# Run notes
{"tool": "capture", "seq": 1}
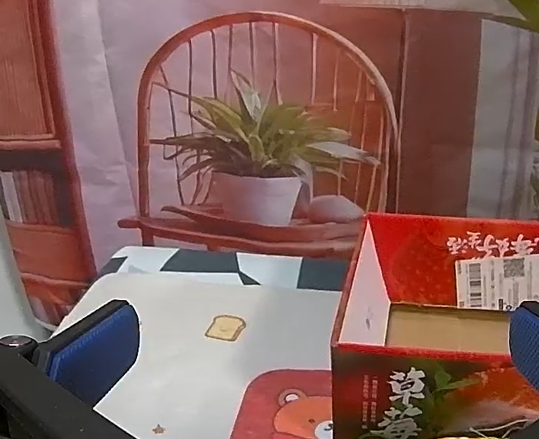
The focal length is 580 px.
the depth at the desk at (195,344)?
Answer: 636 millimeters.
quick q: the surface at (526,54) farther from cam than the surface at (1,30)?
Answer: No.
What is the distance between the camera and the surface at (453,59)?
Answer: 745 millimeters.
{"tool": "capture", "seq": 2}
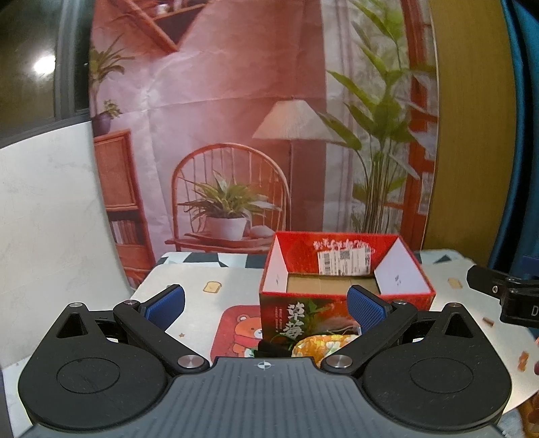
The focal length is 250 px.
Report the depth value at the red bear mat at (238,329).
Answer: 475 millimeters.
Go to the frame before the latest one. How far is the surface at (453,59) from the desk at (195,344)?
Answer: 505 millimeters.
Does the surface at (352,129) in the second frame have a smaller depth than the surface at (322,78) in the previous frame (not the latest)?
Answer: Yes.
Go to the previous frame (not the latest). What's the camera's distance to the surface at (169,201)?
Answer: 947 millimeters.
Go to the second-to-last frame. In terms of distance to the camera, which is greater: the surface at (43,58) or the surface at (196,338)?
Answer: The surface at (43,58).
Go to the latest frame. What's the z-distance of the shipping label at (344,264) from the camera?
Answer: 585 millimeters.
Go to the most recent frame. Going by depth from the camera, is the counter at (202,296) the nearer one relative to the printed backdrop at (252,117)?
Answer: Yes.
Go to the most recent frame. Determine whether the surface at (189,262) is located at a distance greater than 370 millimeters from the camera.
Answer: Yes.
